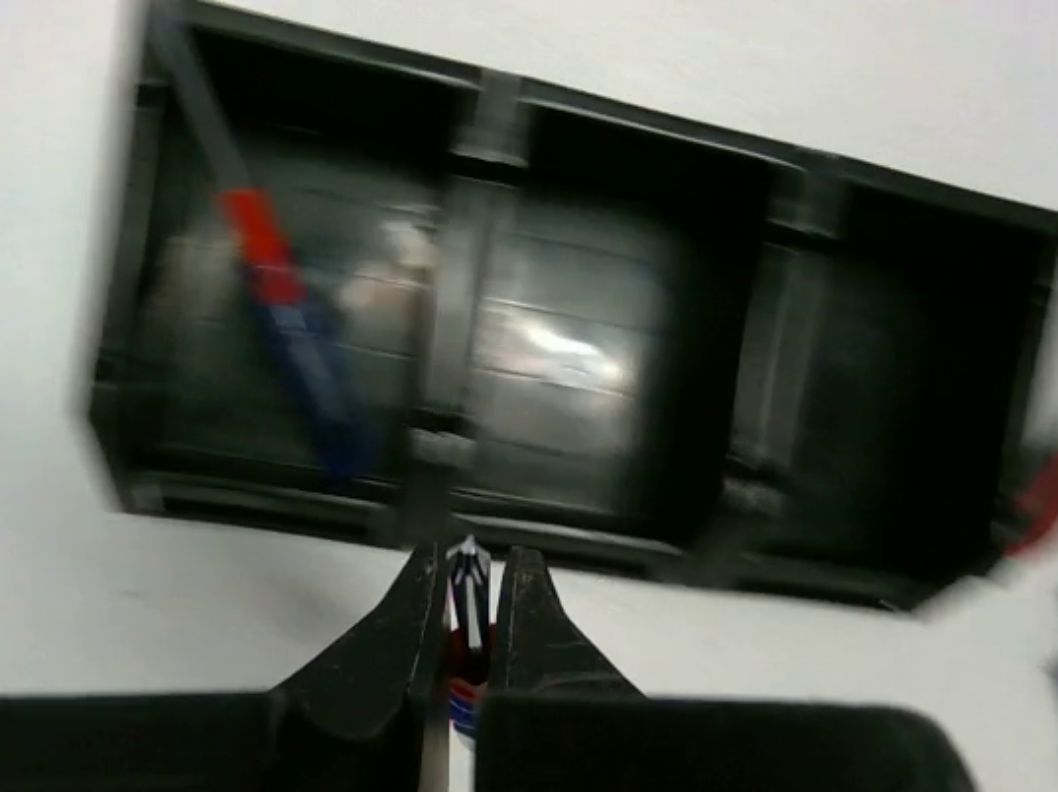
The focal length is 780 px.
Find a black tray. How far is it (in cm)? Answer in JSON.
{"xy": [657, 345], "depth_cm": 36.1}
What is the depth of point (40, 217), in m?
0.318
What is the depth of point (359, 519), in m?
0.306
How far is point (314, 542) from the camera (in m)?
0.348
